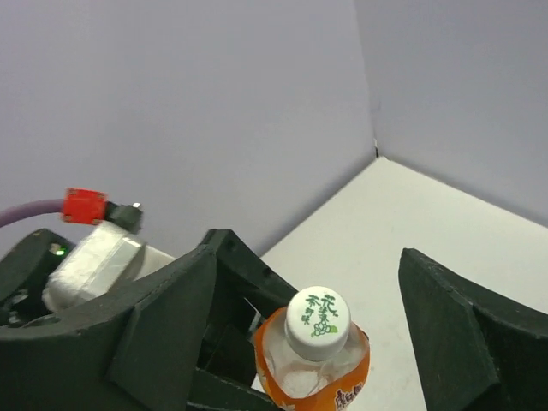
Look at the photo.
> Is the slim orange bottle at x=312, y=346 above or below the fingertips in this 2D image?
Below
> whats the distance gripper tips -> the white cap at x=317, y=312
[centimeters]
About 3.7 cm
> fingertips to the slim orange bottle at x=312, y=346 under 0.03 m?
No
